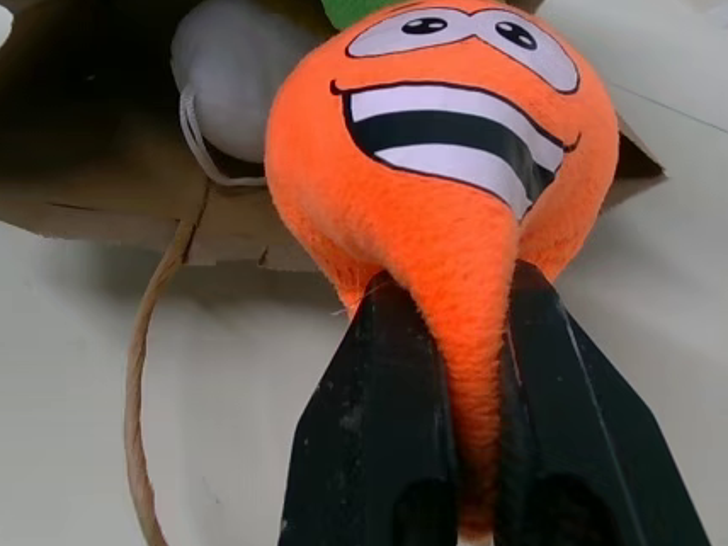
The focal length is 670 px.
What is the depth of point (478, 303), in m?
0.07
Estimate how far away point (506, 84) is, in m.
0.10
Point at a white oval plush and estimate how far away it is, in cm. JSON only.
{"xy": [235, 50], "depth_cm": 19.2}
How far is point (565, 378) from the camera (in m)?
0.07
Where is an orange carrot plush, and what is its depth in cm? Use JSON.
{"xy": [444, 140], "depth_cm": 8.5}
